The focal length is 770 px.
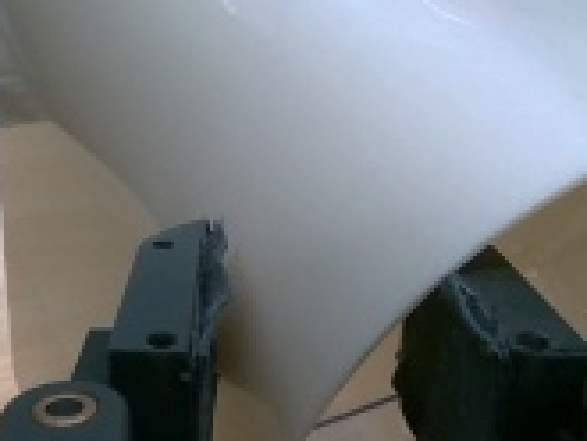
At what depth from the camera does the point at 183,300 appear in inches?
3.33

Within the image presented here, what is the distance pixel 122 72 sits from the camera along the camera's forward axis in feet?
0.485

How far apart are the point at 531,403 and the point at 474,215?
22mm

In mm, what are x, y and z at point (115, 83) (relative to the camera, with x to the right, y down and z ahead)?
(-35, -27, 150)

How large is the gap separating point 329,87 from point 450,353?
0.041 meters

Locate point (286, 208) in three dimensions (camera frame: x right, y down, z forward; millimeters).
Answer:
(-1, -2, 103)

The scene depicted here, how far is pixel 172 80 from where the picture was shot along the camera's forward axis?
0.134 meters

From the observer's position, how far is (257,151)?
0.364 ft

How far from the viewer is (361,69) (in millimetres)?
109

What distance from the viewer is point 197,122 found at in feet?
0.409

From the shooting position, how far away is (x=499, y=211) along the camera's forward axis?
0.089 meters

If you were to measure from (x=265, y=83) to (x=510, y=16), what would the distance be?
0.038 meters

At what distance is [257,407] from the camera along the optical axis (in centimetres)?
9.9

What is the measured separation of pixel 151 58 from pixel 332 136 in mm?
52

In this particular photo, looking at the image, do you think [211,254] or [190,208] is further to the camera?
[190,208]

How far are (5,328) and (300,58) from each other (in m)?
0.257

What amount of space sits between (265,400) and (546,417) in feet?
0.115

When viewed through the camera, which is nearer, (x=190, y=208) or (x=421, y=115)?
(x=421, y=115)

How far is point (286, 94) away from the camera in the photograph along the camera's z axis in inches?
4.44

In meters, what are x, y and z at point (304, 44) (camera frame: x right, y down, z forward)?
(0.001, -0.026, 0.118)
